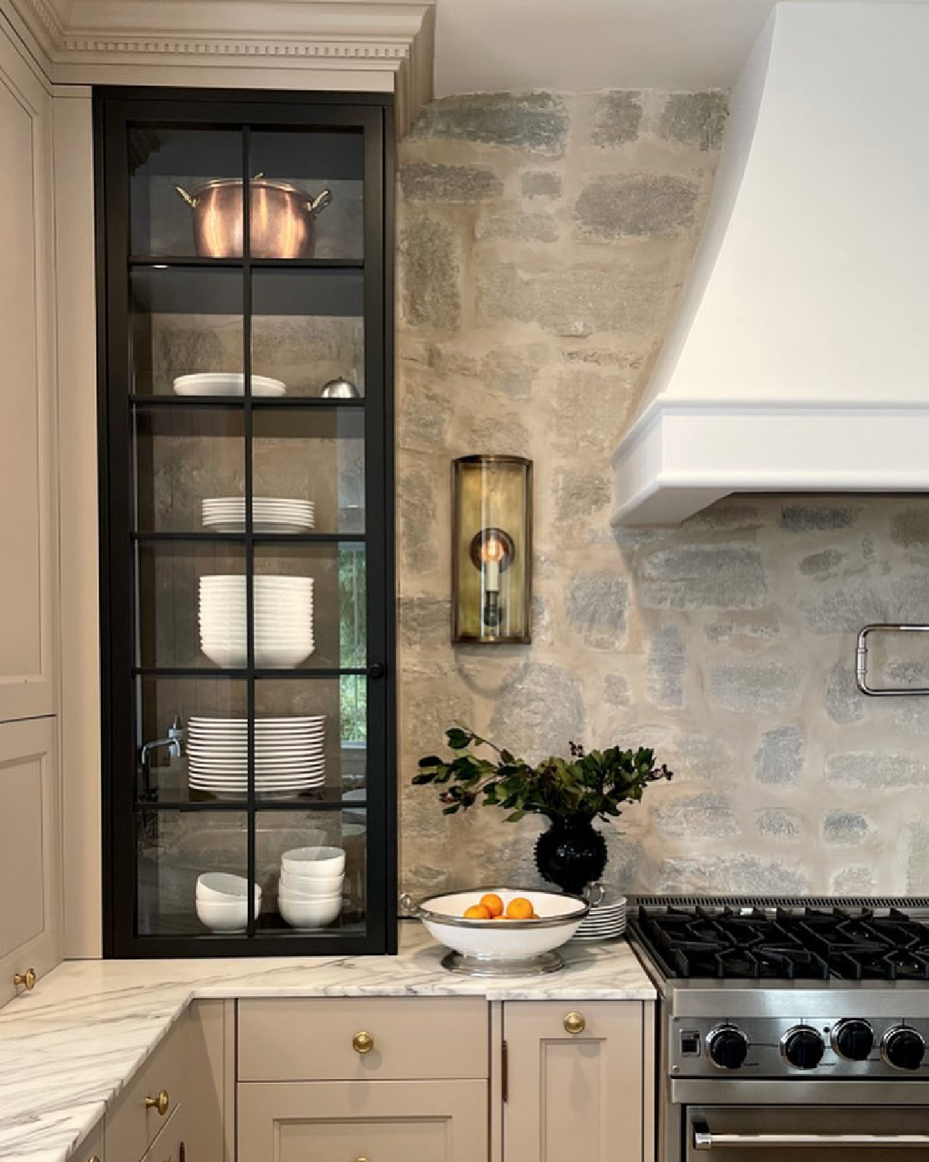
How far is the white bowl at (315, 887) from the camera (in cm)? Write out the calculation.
Endpoints: (279, 886), (343, 885)
Real span ~ 12.7 cm
Span in the image = sqrt((343 - 279)**2 + (886 - 885)**2) = 64 px
Focal length ~ 1190 px
Distance from the camera = focal length * real span / span in the image = 1190 * 12.7 / 64 = 236.1 cm
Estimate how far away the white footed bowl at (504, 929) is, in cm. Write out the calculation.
Endpoints: (417, 914), (581, 923)
Real span ~ 30.9 cm
Span in the image = sqrt((581 - 417)**2 + (923 - 914)**2) = 164 px
Distance from the camera = focal length * real span / span in the image = 1190 * 30.9 / 164 = 224.2 cm
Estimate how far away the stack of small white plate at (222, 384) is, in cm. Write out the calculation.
Endpoints: (172, 384), (285, 385)
Real span ~ 22.3 cm
Span in the image = sqrt((285 - 172)**2 + (385 - 384)**2) = 113 px
Distance from the camera = focal length * real span / span in the image = 1190 * 22.3 / 113 = 234.8 cm
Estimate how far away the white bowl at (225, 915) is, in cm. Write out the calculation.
Endpoints: (196, 913), (248, 913)
Real span ~ 10.2 cm
Span in the image = 248 - 196 = 52 px
Distance from the camera = focal length * real span / span in the image = 1190 * 10.2 / 52 = 233.4 cm
